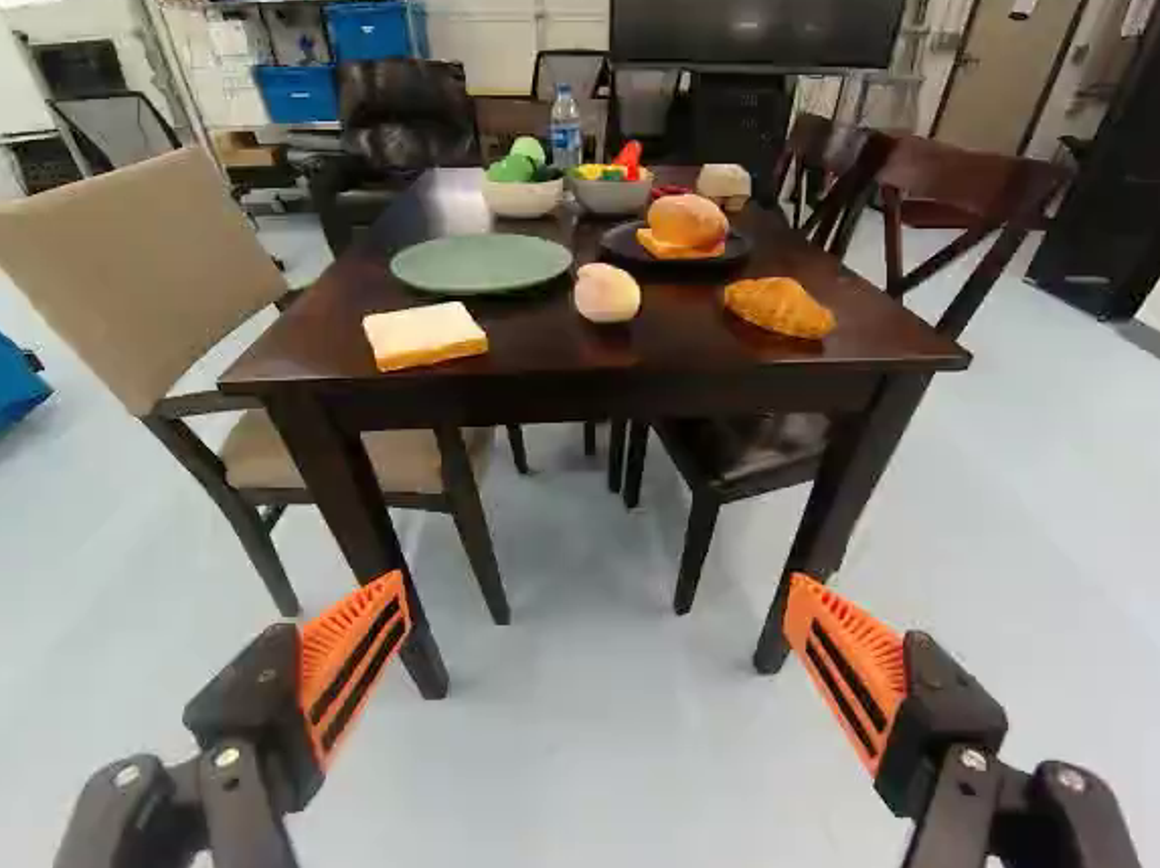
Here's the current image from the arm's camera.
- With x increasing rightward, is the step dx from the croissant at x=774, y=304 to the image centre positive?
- no
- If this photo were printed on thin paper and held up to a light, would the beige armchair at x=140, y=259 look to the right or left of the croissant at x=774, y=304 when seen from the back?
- right
